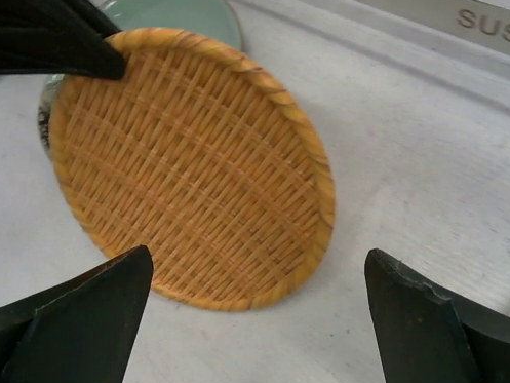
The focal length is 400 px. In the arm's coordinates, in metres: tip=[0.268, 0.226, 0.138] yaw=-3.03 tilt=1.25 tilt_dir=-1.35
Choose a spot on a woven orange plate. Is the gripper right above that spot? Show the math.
Woven orange plate: pixel (190, 158)
Spot straight below the gripper: (322, 300)
Offset right in the picture ≈ -0.056 m
Offset up in the picture ≈ 0.070 m
Picture right, in the arm's axes = (cos(yaw), sin(yaw)) = (cos(-3.03), sin(-3.03)) = (-0.994, -0.111)
Picture up, in the arm's axes = (-sin(yaw), cos(yaw)) = (0.111, -0.994)
Move = offset right × picture right + offset up × picture up = -0.056 × (-0.994, -0.111) + 0.070 × (0.111, -0.994) = (0.063, -0.063) m
Target = tip + move = (0.268, 0.226) + (0.063, -0.063) = (0.331, 0.163) m
Length of the move = √(0.063² + (-0.063)²) = 0.089 m
Lined up (within 0.02 m)? 0.089 ≥ 0.02, so no
